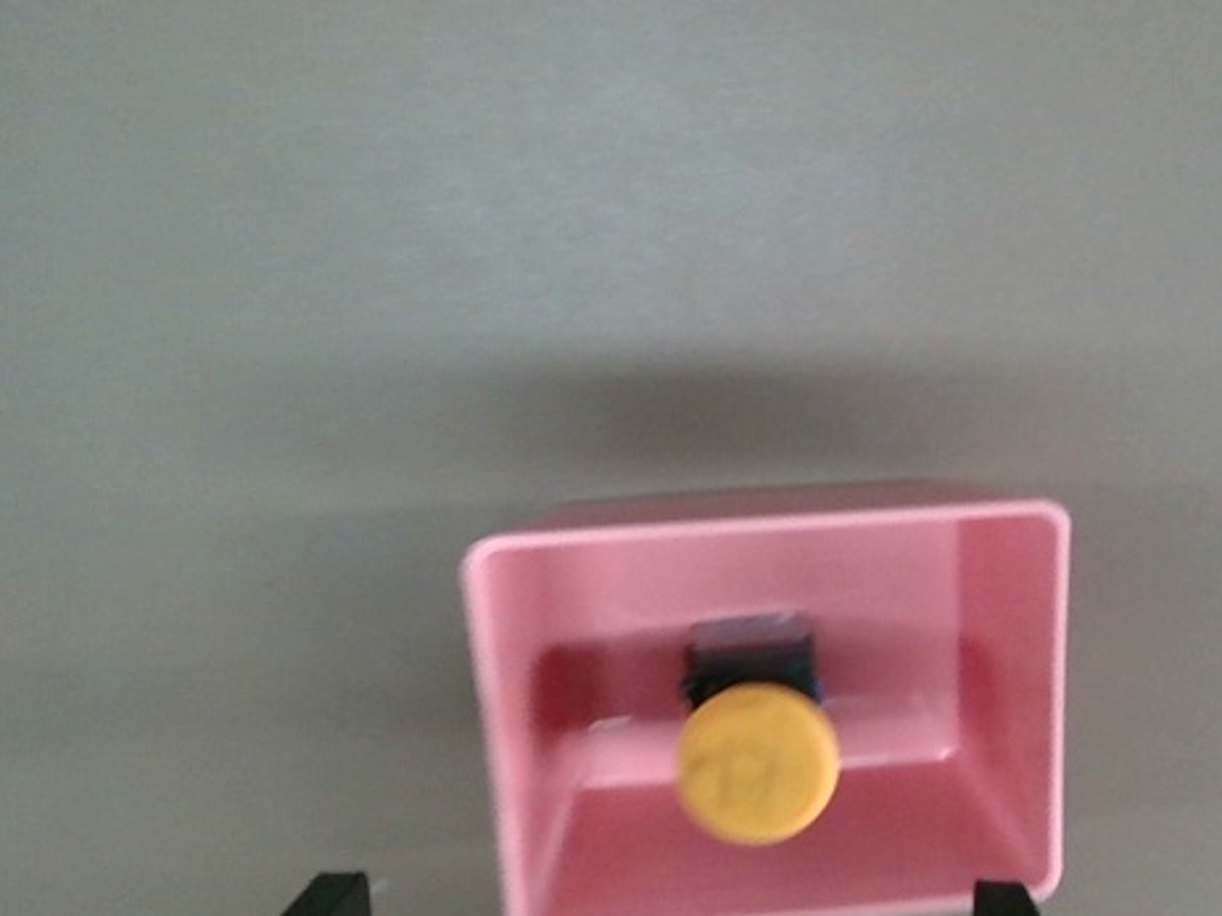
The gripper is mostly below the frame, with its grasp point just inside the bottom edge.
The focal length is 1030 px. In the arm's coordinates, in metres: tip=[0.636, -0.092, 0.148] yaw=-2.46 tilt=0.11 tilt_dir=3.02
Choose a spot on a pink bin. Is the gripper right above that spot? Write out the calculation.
Pink bin: at (927, 584)
Spot straight below the gripper: (670, 633)
Error right in the picture ≈ 0.081 m
Error up in the picture ≈ 0.012 m
Picture right, in the arm's axes = (cos(yaw), sin(yaw)) = (cos(-2.46), sin(-2.46)) = (-0.777, -0.630)
Picture up, in the arm's axes = (-sin(yaw), cos(yaw)) = (0.630, -0.777)
Move = error right × picture right + error up × picture up = 0.081 × (-0.777, -0.630) + 0.012 × (0.630, -0.777) = (-0.055, -0.060) m
Target = tip + move = (0.636, -0.092) + (-0.055, -0.060) = (0.581, -0.152) m
Length of the move = √((-0.055)² + (-0.060)²) = 0.081 m
Lined up (within 0.02 m)? 0.081 ≥ 0.02, so no
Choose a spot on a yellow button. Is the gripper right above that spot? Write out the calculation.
Yellow button: at (756, 753)
Spot straight below the gripper: (670, 633)
Error right in the picture ≈ 0.019 m
Error up in the picture ≈ -0.007 m
Picture right, in the arm's axes = (cos(yaw), sin(yaw)) = (cos(-2.46), sin(-2.46)) = (-0.777, -0.630)
Picture up, in the arm's axes = (-sin(yaw), cos(yaw)) = (0.630, -0.777)
Move = error right × picture right + error up × picture up = 0.019 × (-0.777, -0.630) + (-0.007) × (0.630, -0.777) = (-0.019, -0.007) m
Target = tip + move = (0.636, -0.092) + (-0.019, -0.007) = (0.617, -0.099) m
Length of the move = √((-0.019)² + (-0.007)²) = 0.02025 m
Lined up (within 0.02 m)? 0.02025 ≥ 0.02, so no
